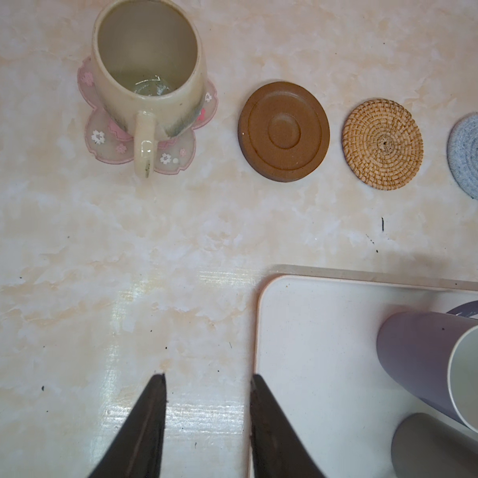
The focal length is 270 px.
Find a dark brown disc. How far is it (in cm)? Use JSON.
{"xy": [283, 118], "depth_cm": 31.6}
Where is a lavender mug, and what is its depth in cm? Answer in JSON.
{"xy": [429, 361], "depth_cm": 24.0}
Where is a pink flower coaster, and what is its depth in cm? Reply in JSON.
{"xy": [107, 142], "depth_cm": 29.2}
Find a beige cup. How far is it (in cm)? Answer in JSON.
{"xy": [150, 72], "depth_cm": 28.0}
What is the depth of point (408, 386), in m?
0.27
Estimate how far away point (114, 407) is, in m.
0.27
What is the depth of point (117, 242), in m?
0.28
